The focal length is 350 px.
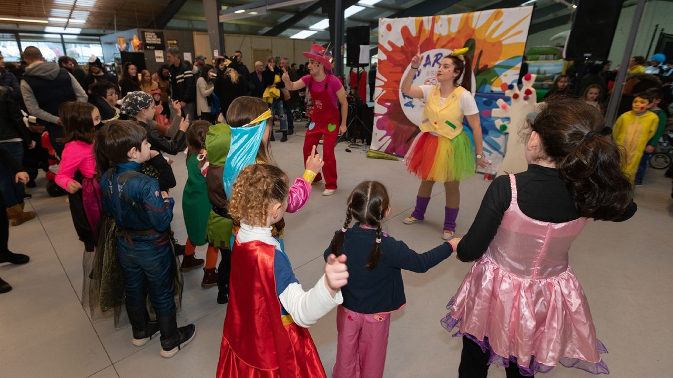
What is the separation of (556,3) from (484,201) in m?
16.6

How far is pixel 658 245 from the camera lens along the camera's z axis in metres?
3.27

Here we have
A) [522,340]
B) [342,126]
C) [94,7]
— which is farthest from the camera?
[94,7]

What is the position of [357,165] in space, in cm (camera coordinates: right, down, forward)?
(34, -38, 564)

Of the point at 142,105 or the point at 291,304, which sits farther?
the point at 142,105

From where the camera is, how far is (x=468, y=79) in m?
3.12

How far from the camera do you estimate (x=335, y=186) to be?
4508 mm

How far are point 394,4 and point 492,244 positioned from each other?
1476 centimetres

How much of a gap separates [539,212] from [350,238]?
682 millimetres

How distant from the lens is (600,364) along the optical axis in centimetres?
138

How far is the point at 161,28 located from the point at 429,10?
440 inches

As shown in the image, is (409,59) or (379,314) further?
(409,59)

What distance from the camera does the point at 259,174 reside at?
124cm

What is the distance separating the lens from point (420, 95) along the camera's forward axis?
3309mm

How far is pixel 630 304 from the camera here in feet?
8.05

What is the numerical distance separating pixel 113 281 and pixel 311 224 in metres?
1.92

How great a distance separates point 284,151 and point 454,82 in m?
3.93

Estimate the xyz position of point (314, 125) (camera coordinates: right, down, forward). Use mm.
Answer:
(-275, -801, 4371)

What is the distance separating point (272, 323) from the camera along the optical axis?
3.86ft

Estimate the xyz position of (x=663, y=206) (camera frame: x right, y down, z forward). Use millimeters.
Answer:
(3944, 216, 4191)

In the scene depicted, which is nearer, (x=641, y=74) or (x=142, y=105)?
(x=142, y=105)

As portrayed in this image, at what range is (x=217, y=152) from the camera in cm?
205

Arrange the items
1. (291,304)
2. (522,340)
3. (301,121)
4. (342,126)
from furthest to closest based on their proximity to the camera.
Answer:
(301,121) > (342,126) > (522,340) > (291,304)
